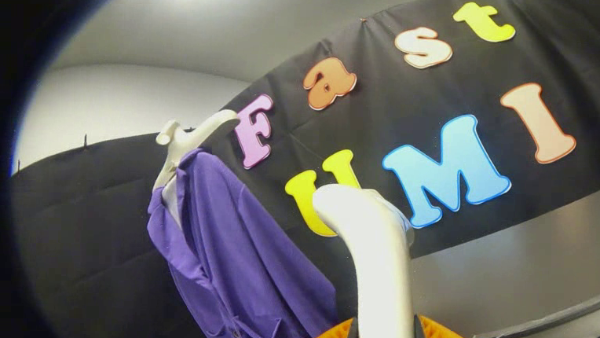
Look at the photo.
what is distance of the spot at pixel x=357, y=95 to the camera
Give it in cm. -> Around 88.6 centimeters.
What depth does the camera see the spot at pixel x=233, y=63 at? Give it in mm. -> Around 2778 millimeters.
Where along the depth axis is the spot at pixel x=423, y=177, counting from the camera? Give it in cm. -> Around 71.8 centimeters.
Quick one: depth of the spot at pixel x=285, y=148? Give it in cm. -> Around 103.2 centimeters.
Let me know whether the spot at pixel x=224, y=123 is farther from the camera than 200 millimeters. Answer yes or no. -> Yes.
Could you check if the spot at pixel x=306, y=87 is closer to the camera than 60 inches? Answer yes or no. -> Yes.
